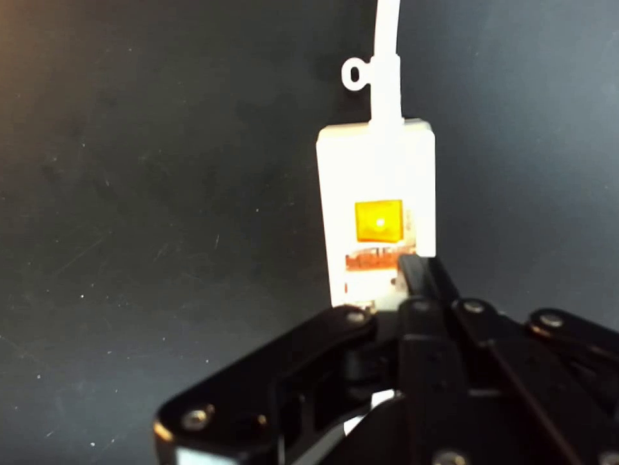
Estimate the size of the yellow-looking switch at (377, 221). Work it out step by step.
Actual span ≈ 2.0 cm
Edges: (355, 223), (402, 220)
Span in the image = sqrt((402 - 355)^2 + (223 - 220)^2) = 47 px
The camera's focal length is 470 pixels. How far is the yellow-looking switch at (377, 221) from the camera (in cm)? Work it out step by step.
Depth = focal length * actual span / span in the image = 470 * 2.0 / 47 = 20.0 cm
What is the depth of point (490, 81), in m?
0.22
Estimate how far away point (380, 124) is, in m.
0.19
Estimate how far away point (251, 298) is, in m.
0.27
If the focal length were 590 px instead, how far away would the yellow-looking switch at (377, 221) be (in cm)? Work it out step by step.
Depth = focal length * actual span / span in the image = 590 * 2.0 / 47 = 25.1 cm
